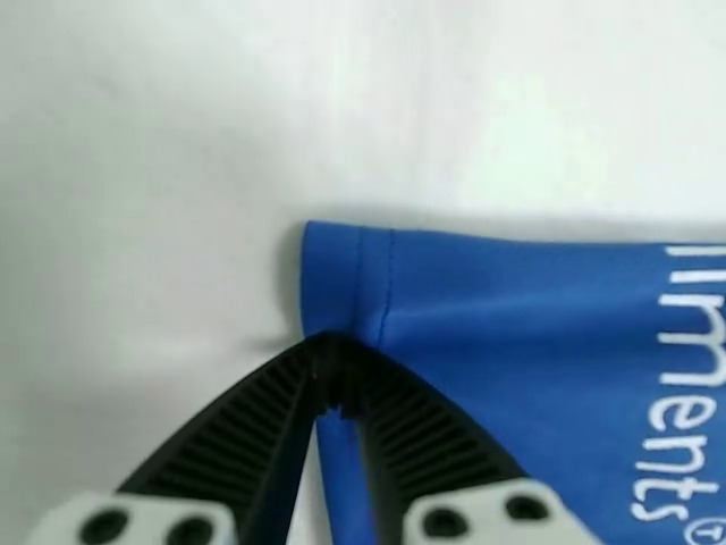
Q1. Distance from camera: which is greater, the spot at pixel 453,91 or the spot at pixel 680,493? Answer in a sentence.
A1. The more distant is the spot at pixel 680,493.

Q2. Measure how far the spot at pixel 209,191 and the spot at pixel 81,298 are from each other. Tell me briefly.
A2. Roughly 1.7 in.

Q3. How far from the spot at pixel 203,282 is the spot at pixel 680,493? Answer in a sentence.
A3. My estimate is 5.5 in.

Q4. How far does the camera sit from the spot at pixel 96,73? Answer in a sentence.
A4. The spot at pixel 96,73 sits about 4.3 in away.

Q5. distance from camera to the spot at pixel 81,298? Answer in a sentence.
A5. I'd estimate 5.0 in.

Q6. Give me the depth of the spot at pixel 209,191. Answer in a sentence.
A6. That's 4.7 in.

